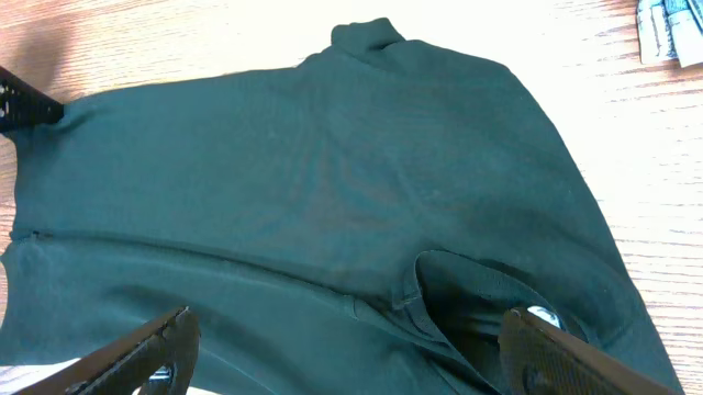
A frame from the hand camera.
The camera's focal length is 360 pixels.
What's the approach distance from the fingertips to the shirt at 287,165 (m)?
0.225 metres
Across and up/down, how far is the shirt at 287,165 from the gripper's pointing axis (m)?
left: 0.055 metres; down: 0.034 metres
